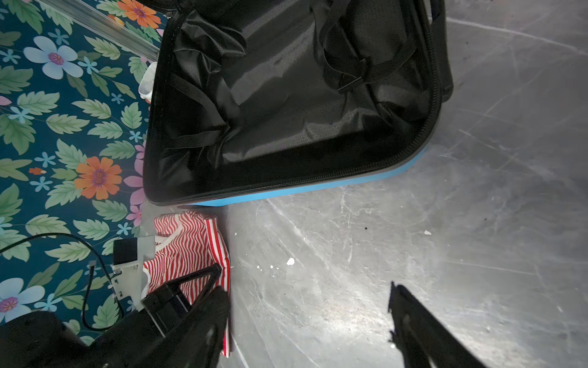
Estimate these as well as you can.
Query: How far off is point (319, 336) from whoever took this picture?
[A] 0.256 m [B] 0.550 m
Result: [A] 0.256 m
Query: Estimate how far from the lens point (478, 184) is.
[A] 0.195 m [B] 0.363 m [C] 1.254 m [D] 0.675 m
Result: [A] 0.195 m
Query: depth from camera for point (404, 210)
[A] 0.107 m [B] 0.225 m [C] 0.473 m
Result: [B] 0.225 m
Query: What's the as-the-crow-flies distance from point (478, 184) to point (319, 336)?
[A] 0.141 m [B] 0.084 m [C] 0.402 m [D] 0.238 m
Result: [D] 0.238 m
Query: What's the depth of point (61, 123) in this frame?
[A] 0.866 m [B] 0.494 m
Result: [B] 0.494 m
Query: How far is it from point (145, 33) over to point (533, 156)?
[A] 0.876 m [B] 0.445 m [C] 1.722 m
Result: [A] 0.876 m
